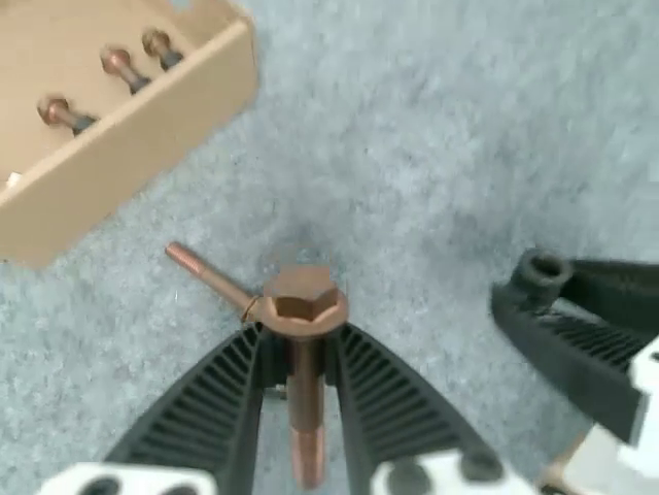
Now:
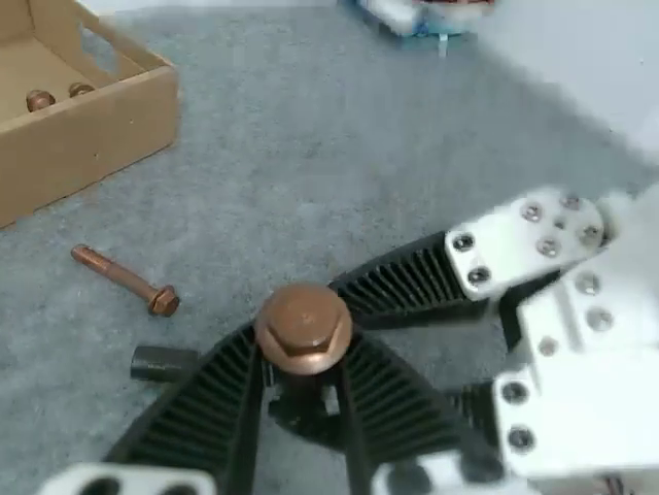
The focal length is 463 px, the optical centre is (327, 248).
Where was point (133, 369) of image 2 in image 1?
hidden
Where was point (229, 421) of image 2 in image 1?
on the gripper
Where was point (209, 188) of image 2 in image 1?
[297, 157]
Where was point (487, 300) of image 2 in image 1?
moved
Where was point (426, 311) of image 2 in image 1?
moved
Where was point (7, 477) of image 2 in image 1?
hidden
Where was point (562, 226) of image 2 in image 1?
out of view
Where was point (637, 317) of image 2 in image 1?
out of view
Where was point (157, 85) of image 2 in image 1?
[233, 53]
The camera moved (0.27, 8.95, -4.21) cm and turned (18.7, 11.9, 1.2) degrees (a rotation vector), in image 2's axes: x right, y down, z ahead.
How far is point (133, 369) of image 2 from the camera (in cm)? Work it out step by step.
Match in image 1: hidden, so can't triangulate
Depth by eye ≈ 24.1 cm
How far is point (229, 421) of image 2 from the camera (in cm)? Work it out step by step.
Match in image 1: it moves with the camera, so can't triangulate
Depth by eye ≈ 9.3 cm
